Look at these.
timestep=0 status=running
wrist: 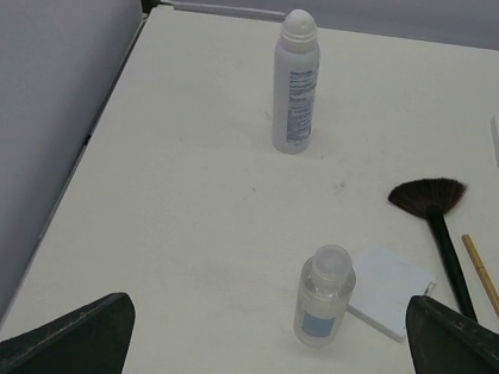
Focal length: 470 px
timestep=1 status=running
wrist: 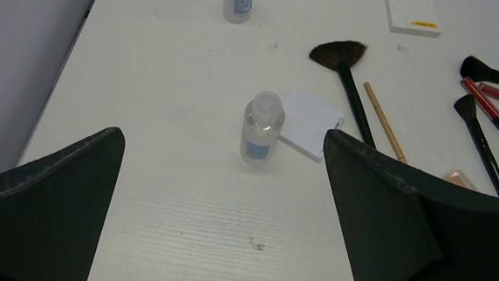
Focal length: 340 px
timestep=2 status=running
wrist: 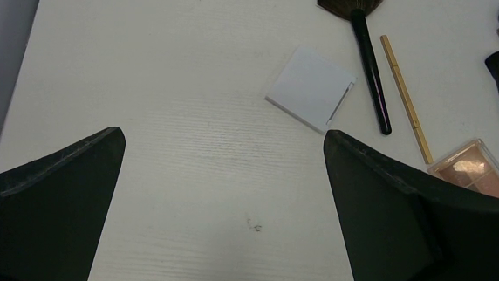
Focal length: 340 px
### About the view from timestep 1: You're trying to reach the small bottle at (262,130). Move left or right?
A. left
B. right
B.

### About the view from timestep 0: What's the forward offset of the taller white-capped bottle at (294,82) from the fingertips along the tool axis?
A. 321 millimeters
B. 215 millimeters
A.

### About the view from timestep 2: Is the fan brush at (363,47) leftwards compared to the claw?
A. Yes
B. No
B.

